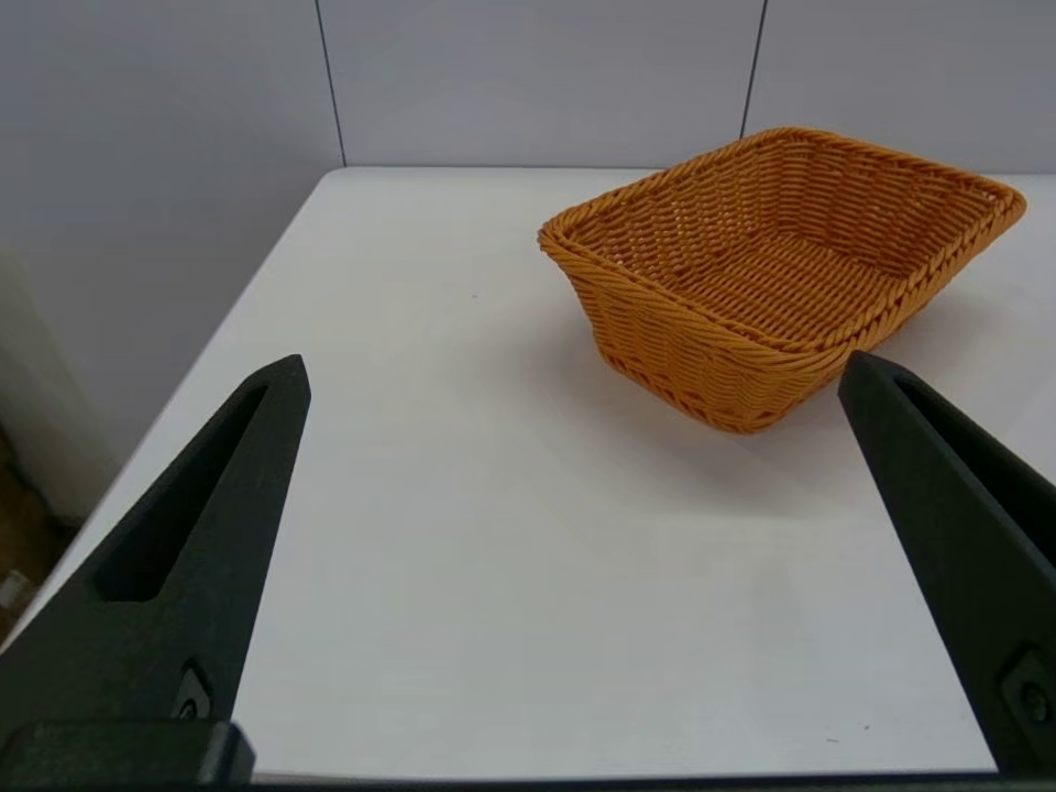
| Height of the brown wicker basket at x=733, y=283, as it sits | 8.7 centimetres |
